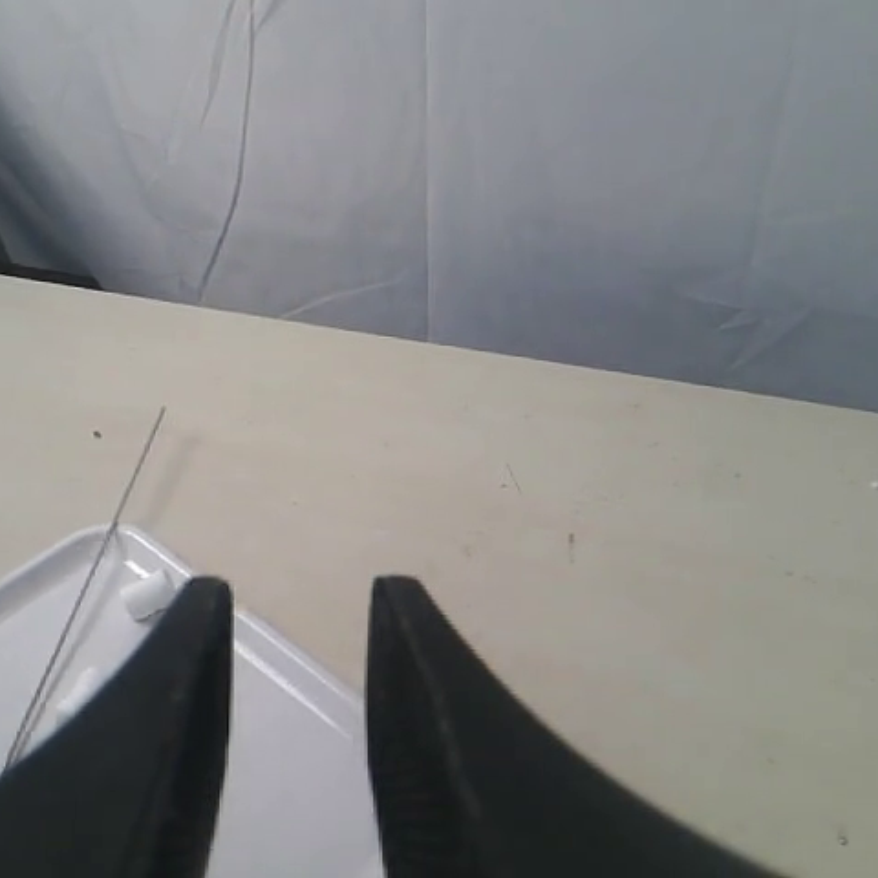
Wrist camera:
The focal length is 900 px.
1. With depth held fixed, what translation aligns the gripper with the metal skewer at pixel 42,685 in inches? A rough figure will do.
left 5 inches; down 8 inches
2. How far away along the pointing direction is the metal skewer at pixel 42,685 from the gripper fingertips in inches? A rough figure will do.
10 inches
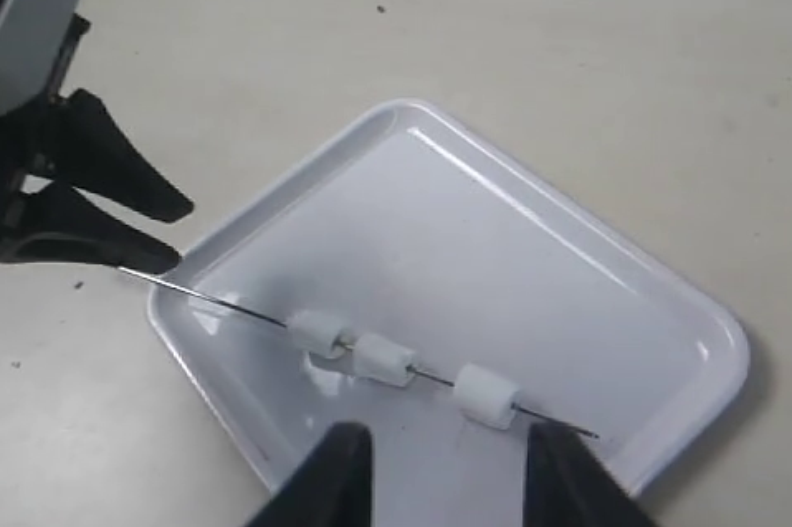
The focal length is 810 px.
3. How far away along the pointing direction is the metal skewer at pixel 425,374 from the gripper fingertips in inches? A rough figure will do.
9 inches
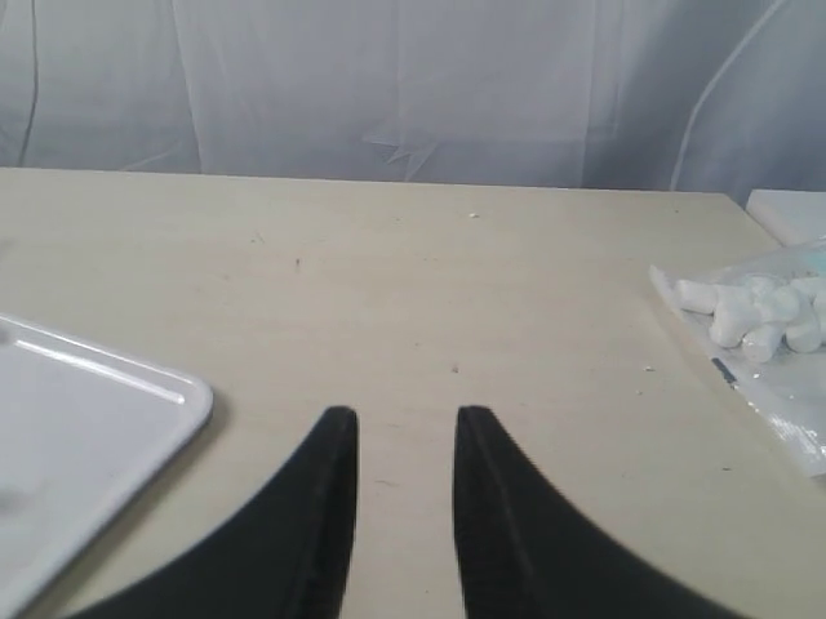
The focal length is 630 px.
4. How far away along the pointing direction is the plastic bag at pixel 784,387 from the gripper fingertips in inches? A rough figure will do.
10 inches
